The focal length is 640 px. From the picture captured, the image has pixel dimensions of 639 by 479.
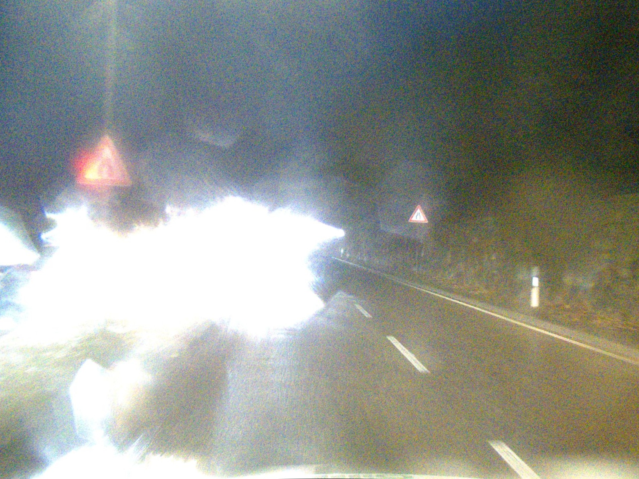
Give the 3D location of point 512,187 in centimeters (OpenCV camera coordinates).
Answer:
(879, -226, 2923)

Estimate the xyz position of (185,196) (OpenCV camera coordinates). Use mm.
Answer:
(-2169, -668, 10496)

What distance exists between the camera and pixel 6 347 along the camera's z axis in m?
8.58

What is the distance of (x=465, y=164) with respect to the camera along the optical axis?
33.6 metres

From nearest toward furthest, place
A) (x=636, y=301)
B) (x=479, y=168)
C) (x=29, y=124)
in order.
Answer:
(x=29, y=124)
(x=636, y=301)
(x=479, y=168)

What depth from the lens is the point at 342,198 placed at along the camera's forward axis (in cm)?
6713

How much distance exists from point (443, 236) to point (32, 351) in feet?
72.8

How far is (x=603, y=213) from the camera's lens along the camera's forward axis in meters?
12.8

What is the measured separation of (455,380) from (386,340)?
291 cm

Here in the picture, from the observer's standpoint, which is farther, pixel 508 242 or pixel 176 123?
pixel 508 242

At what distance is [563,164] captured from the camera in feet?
76.0

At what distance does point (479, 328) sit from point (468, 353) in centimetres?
288

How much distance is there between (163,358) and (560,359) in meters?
5.40

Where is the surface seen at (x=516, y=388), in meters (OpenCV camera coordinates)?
(2.20, 1.59, 7.20)

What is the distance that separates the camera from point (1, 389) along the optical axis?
6.31m

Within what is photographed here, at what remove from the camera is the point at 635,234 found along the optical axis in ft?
37.7

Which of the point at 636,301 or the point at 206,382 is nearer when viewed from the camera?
the point at 206,382

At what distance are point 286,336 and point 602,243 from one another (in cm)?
670

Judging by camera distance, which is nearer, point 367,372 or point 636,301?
point 367,372

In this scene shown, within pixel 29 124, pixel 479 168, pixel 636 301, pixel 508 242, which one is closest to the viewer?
pixel 29 124

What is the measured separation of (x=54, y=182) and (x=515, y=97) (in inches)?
784

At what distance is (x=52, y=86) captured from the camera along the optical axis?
9780 mm

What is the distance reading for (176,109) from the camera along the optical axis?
33.8 ft
